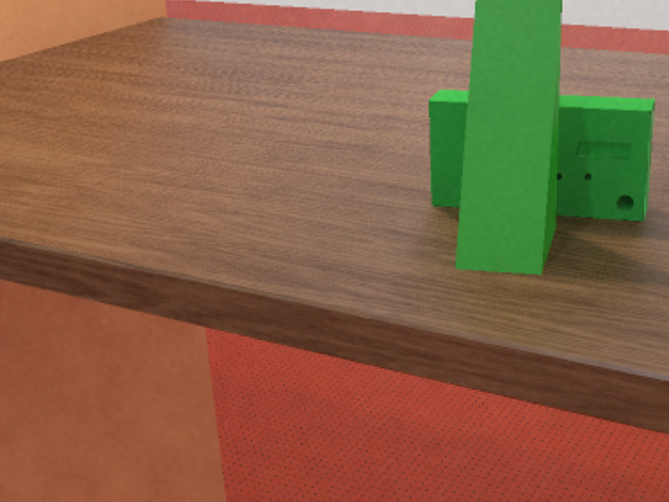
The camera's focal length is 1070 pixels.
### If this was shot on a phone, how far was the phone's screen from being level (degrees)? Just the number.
67

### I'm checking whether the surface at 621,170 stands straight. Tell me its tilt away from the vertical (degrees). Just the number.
0

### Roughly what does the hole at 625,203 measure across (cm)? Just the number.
1

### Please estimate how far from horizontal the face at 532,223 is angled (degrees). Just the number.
63

